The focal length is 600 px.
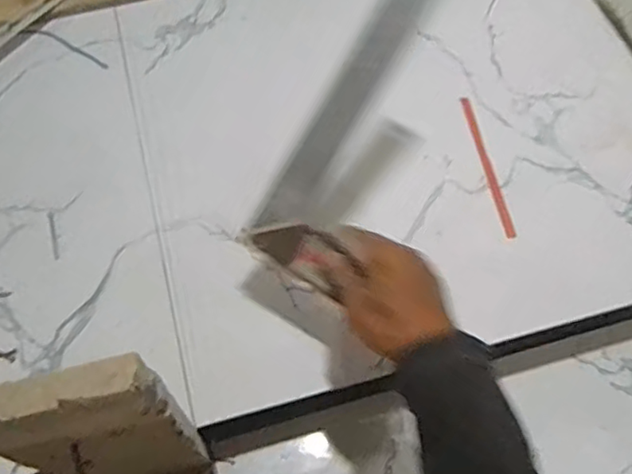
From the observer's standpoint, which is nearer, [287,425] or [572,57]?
[287,425]

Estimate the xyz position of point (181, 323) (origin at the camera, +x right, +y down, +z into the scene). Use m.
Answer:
(-0.125, 0.080, 0.555)

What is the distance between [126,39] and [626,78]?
60.0 cm

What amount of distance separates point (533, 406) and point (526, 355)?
55 mm

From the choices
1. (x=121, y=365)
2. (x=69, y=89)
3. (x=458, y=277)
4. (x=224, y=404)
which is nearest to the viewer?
(x=121, y=365)

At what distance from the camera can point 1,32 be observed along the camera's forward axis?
692 mm

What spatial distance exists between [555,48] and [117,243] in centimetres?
56.7

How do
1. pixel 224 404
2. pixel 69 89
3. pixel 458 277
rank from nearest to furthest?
pixel 224 404
pixel 458 277
pixel 69 89

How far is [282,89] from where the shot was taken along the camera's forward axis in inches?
27.09

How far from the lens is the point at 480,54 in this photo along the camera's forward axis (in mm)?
729

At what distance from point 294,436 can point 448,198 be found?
0.294 m

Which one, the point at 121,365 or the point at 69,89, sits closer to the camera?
the point at 121,365

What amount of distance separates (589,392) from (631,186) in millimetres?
230

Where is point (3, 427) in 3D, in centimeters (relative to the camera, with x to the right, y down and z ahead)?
(-14.0, 8.5, 26.8)

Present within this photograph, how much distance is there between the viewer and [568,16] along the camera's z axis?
2.490 feet

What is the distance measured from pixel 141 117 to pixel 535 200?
43.5 centimetres

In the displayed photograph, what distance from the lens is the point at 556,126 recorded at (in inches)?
26.73

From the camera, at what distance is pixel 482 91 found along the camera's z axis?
69.8 cm

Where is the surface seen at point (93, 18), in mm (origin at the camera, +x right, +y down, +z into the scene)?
(-270, -265, 725)

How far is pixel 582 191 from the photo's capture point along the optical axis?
64.2cm

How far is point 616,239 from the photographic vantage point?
2.016 feet

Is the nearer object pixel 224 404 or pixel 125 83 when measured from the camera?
pixel 224 404

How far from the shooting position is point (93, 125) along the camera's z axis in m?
0.648
